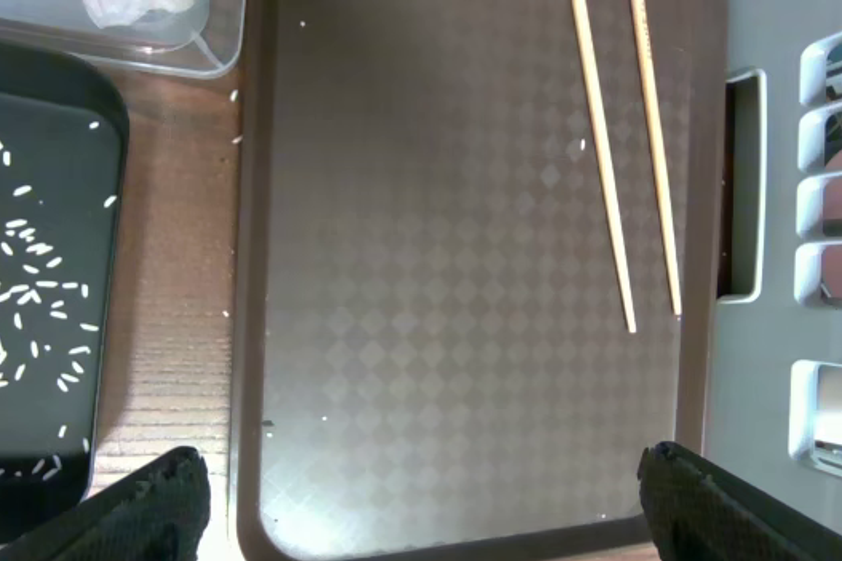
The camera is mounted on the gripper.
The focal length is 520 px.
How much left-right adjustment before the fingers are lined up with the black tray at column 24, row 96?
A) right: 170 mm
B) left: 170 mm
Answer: B
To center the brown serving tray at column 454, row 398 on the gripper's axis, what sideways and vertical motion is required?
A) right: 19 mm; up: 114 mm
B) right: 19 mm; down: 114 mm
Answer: B
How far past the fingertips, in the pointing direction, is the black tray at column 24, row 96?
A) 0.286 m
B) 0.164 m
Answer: B
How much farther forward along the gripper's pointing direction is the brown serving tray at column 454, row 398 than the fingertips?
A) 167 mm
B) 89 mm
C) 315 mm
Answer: A
